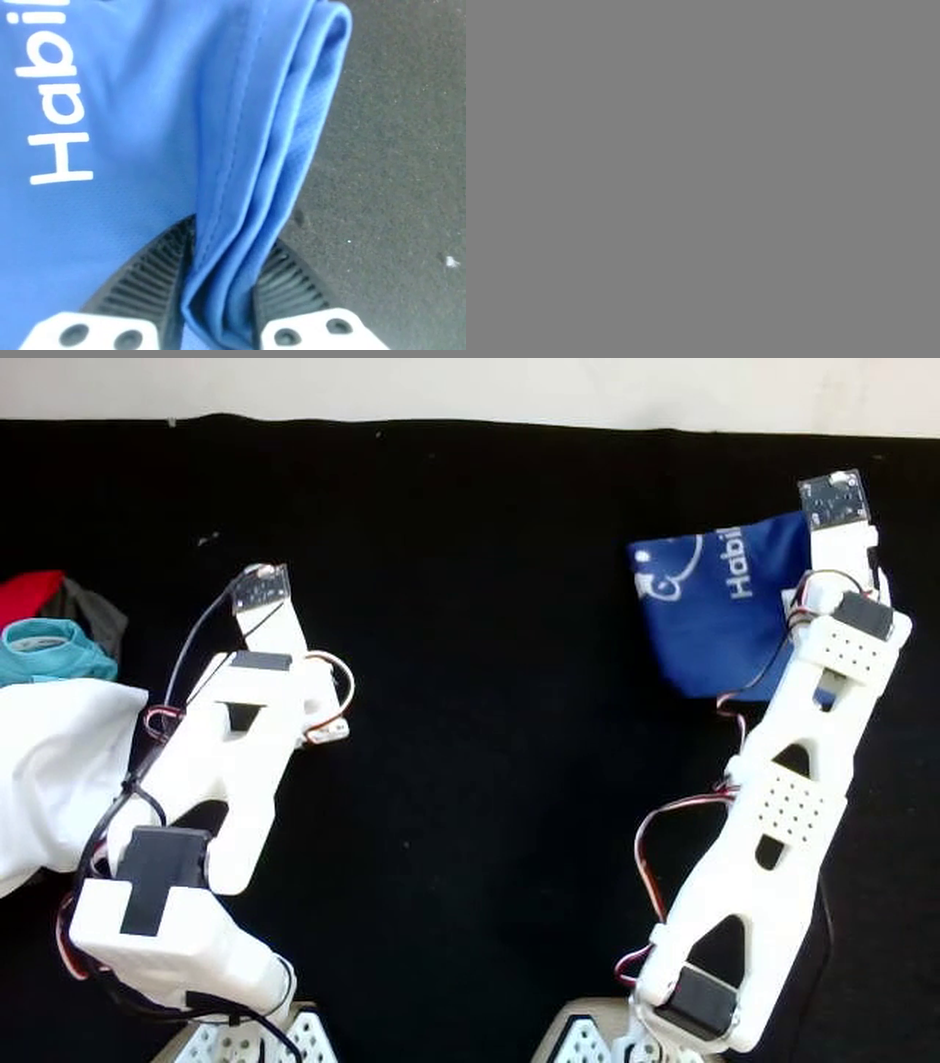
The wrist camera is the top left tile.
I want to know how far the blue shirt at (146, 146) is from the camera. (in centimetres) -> 13.1
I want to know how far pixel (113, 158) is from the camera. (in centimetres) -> 12.9
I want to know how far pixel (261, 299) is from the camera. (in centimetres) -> 8.7
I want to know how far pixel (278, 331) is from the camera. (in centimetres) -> 7.6
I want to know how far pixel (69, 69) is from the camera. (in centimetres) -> 12.6
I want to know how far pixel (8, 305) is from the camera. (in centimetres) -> 11.0
